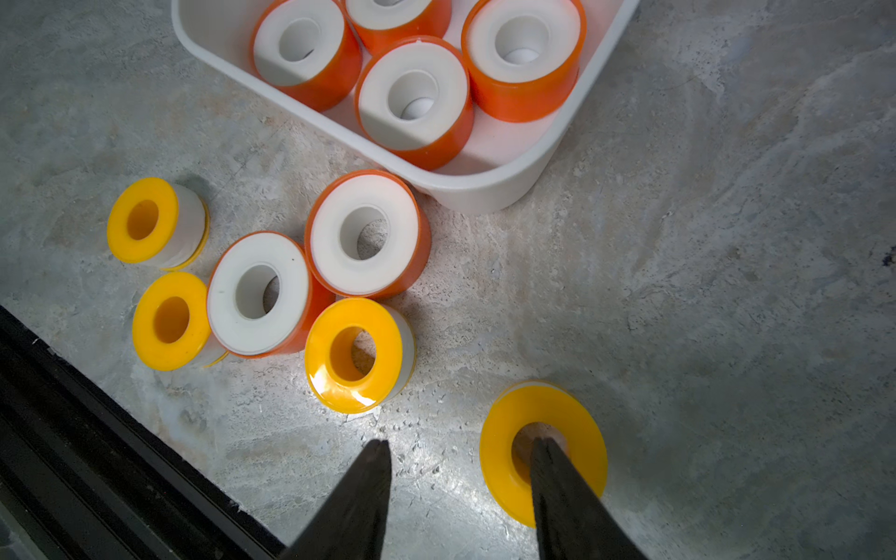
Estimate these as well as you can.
<question>What advance is still needed to bring the fingertips level with the white storage box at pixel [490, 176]? No need to be exact.</question>
<answer>About 7 cm</answer>
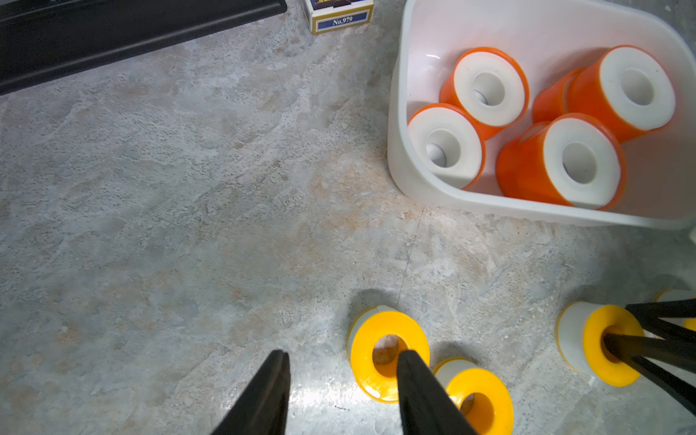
<question>What advance is still needed to bring the fingertips level with the white storage box at pixel [556, 35]? No need to be exact.</question>
<answer>About 20 cm</answer>
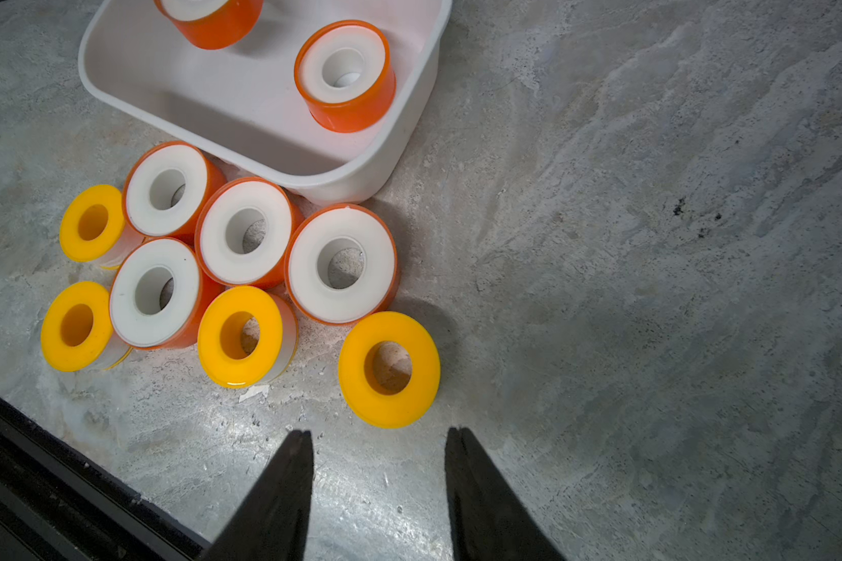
<question>What advance is still needed to bring the fingertips level with the sealing tape at pixel [78, 339]? No need to be exact.</question>
<answer>About 13 cm</answer>
